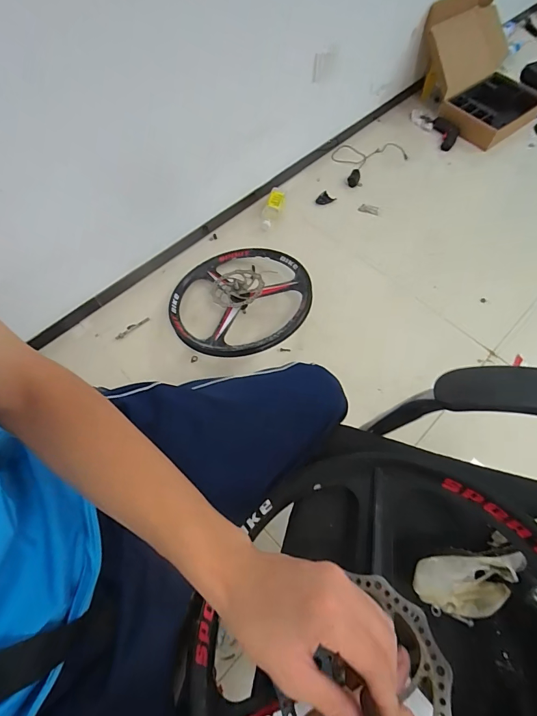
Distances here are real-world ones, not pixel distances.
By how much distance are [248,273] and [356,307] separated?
0.380m

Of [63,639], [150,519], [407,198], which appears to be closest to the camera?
[150,519]

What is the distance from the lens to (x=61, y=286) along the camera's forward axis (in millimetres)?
960

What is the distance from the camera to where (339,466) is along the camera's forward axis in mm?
473

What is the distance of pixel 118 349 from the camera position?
1103mm

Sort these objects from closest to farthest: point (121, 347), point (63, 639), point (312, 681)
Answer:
point (312, 681) → point (63, 639) → point (121, 347)

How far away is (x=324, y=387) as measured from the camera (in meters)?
0.535

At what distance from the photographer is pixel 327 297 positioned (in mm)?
1264

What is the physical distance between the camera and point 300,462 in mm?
493

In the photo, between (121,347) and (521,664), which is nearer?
(521,664)

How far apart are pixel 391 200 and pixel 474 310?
0.528 metres

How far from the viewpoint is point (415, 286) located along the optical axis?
4.072 feet

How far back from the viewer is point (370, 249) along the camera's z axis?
1.305 metres

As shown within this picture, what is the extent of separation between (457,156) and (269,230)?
88.4 centimetres

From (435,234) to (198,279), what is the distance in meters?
0.831

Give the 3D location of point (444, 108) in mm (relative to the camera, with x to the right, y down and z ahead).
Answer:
(740, -1049, 1593)

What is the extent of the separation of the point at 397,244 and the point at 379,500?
1095mm

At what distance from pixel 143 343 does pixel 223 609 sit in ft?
3.100

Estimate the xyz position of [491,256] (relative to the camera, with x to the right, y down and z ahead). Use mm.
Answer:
(735, -333, 1246)

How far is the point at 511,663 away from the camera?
1.345ft

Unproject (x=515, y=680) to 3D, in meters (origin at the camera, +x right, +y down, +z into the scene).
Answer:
(0.262, 0.342, 0.401)

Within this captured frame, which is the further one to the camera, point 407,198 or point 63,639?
point 407,198
